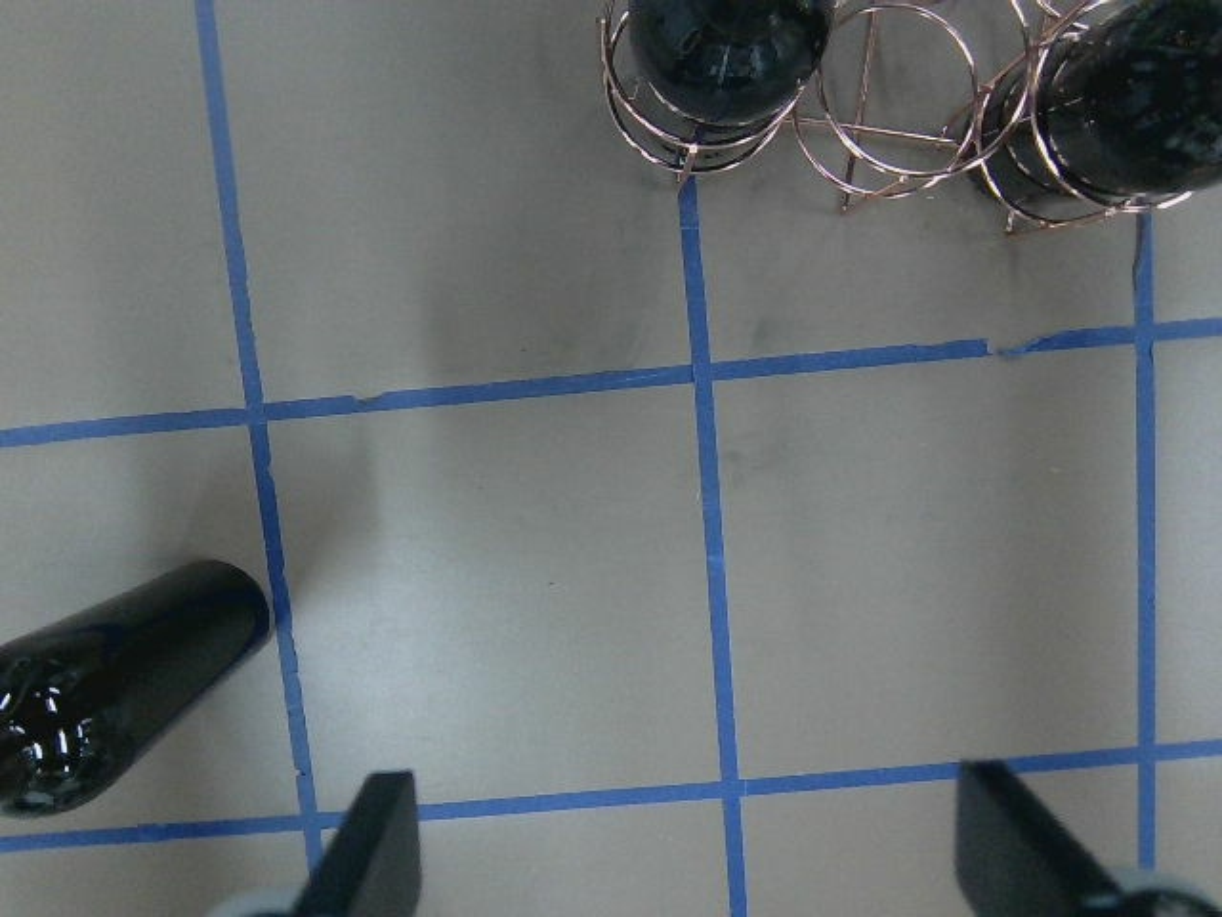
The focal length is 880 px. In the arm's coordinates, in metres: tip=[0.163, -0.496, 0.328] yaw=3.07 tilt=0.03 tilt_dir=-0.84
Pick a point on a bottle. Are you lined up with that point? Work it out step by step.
Bottle: at (104, 679)
Spot straight below the gripper: (651, 521)
Error right in the picture ≈ -0.220 m
Error up in the picture ≈ -0.039 m
Picture right, in the arm's axes = (cos(yaw), sin(yaw)) = (cos(3.07), sin(3.07)) = (-0.997, 0.072)
Picture up, in the arm's axes = (-sin(yaw), cos(yaw)) = (-0.072, -0.997)
Move = error right * picture right + error up * picture up = -0.220 * (-0.997, 0.072) + (-0.039) * (-0.072, -0.997) = (0.222, 0.023) m
Target = tip + move = (0.163, -0.496) + (0.222, 0.023) = (0.385, -0.473) m
Length of the move = sqrt(0.222^2 + 0.023^2) = 0.223 m
Lined up (within 0.02 m)? 0.223 >= 0.02, so no
